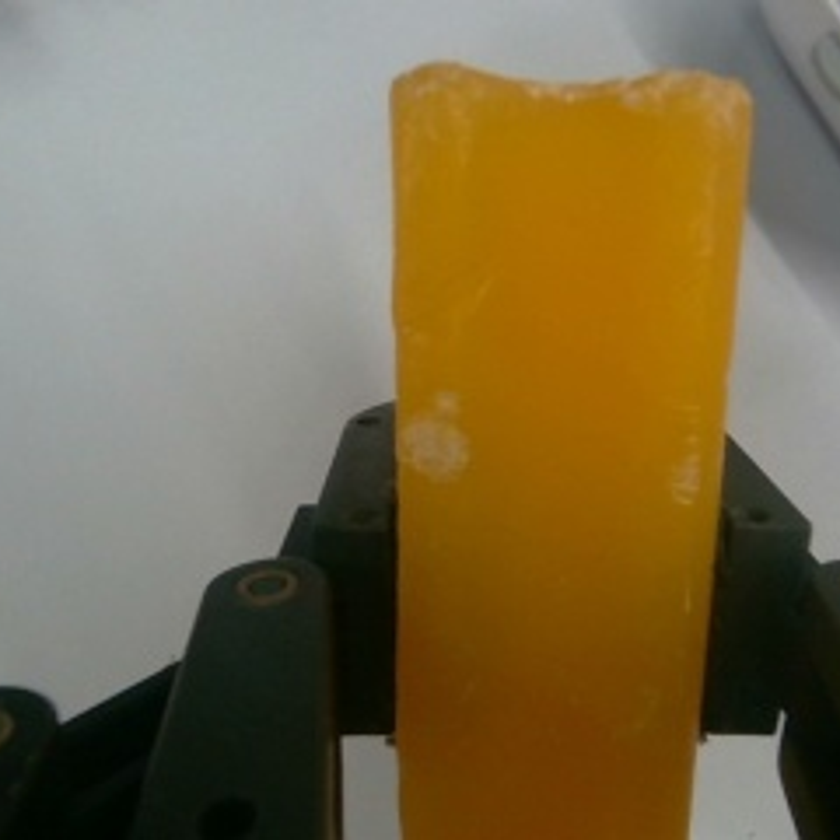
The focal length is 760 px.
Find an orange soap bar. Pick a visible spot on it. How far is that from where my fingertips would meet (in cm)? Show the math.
Where the fingertips would meet: pixel (520, 463), depth ≈ 11.2 cm
Orange soap bar: pixel (568, 183), depth ≈ 6.7 cm
Ahead = object depth − fingertip depth = 6.7 − 11.2 = -4.5 cm
Right of the fingertips ≈ 0.1 cm
Down from the fingertips ≈ -2.7 cm
Distance = √(ahead² + right² + down²) = √((-4.5)² + 0.1² + (-2.7)²) = 5.2 cm
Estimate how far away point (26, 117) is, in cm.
20.9
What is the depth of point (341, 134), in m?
0.215
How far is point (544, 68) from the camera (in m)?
0.223
